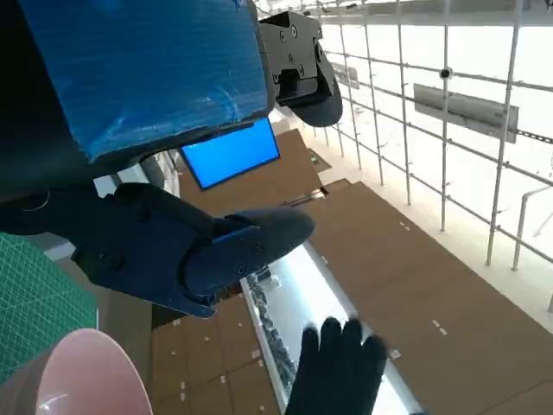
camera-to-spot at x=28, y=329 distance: 39 centimetres.
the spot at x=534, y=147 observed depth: 232 centimetres.
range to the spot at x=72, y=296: 51 centimetres.
